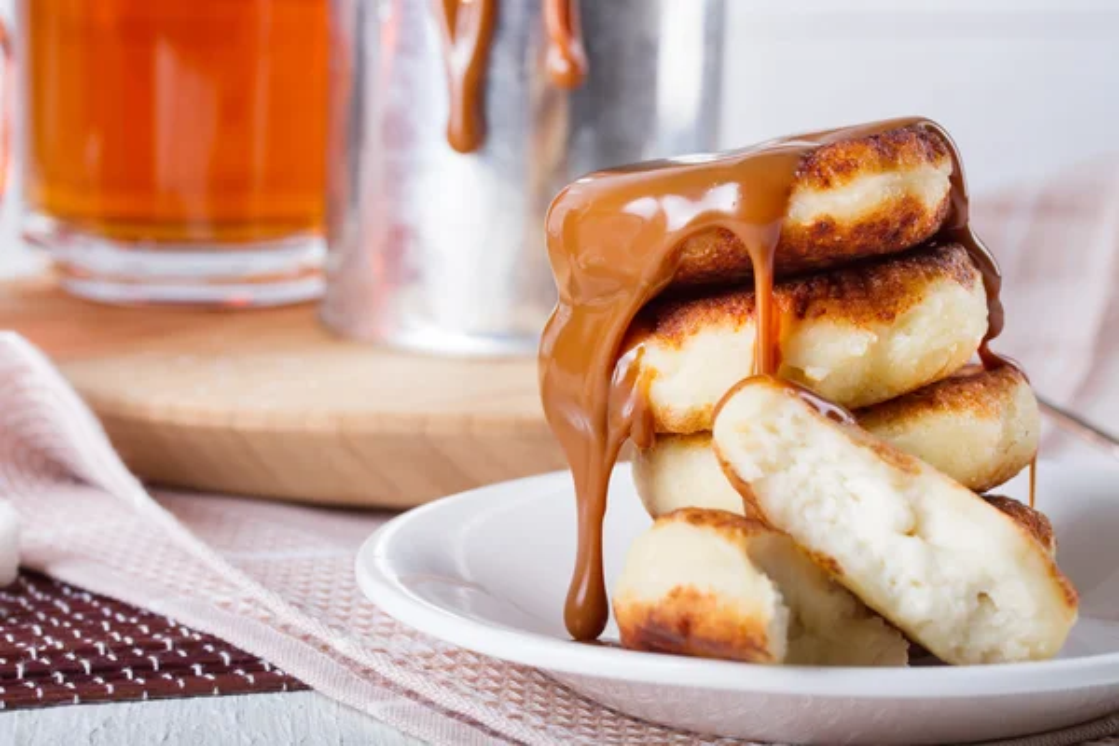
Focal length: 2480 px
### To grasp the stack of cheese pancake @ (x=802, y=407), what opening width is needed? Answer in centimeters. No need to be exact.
9 cm

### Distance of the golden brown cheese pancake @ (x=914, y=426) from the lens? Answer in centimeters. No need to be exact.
42 cm

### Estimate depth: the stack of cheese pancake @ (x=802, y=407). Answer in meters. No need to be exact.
0.39 m

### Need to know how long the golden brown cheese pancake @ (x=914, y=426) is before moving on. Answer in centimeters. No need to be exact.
7 cm

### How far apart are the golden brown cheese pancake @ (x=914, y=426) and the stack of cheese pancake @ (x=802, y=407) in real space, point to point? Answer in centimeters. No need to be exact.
4 cm

